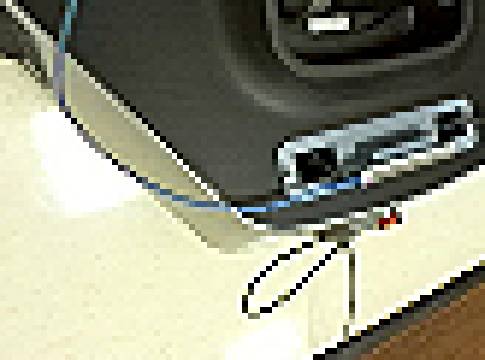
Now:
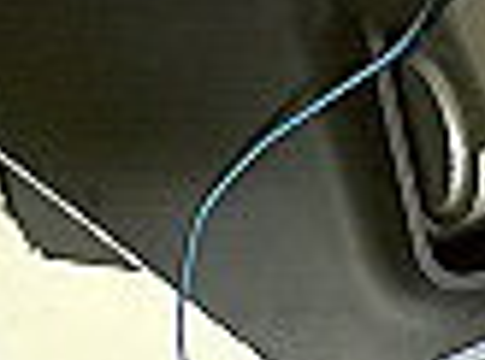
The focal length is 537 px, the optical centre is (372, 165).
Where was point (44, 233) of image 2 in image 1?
out of view
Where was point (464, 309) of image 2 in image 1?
[311, 100]
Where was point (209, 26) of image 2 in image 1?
out of view
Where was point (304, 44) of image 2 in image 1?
out of view
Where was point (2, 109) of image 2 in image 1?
out of view
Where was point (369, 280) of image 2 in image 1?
[230, 60]
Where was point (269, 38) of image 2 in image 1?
out of view
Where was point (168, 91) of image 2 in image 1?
out of view
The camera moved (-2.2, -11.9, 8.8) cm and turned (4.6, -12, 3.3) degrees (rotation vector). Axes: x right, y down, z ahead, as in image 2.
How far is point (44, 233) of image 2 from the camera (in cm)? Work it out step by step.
Match in image 1: out of view, so can't triangulate
Depth ~ 32.9 cm
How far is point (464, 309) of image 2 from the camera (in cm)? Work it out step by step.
Match in image 1: (311, 100)
Lens distortion: small
With the camera's turn undone = (311, 100) rotated by (-4.6, 12, -3.3) degrees = (422, 144)
Disparity in y = 144 - 309 = -165 px
Pixels from centre = 144 - 165 = -21 px
Depth = (focal length * move down - pixels from centre * move ahead) / disparity = (537 * (-11.9) - (-21) * 8.8) / (-165) = (-6390.3 - (-184.8)) / (-165) = -6205.5 / (-165) = 37.6 cm
